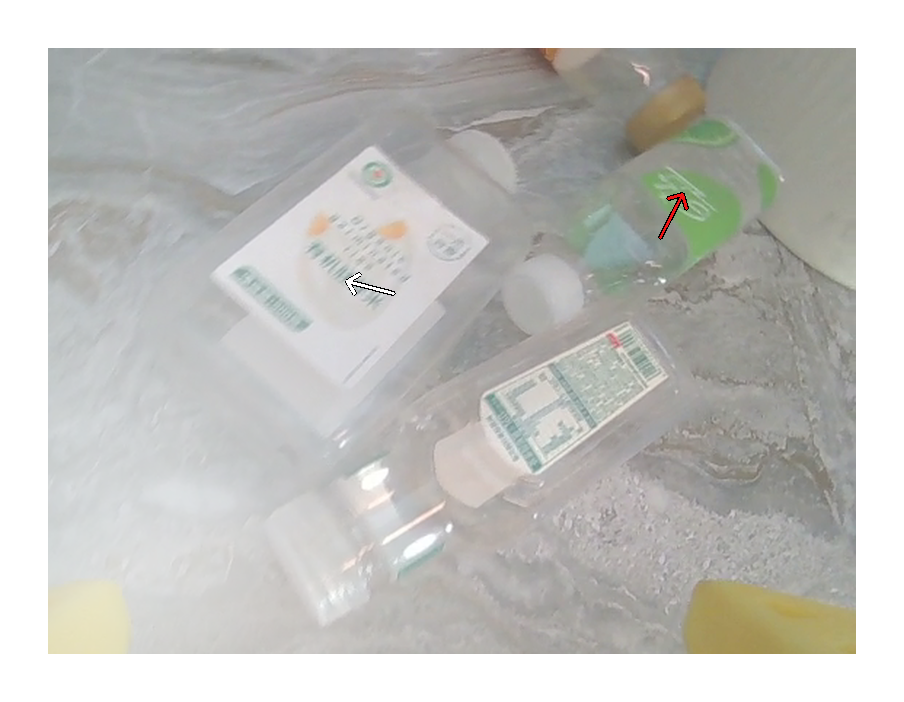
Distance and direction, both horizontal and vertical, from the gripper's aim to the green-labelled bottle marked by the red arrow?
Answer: Right by 0.120 m, up by 0.046 m
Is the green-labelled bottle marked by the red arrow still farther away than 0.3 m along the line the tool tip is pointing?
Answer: No
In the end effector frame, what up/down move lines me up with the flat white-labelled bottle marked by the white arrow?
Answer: Up by 0.022 m
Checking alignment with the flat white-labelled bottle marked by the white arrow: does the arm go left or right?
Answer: Left
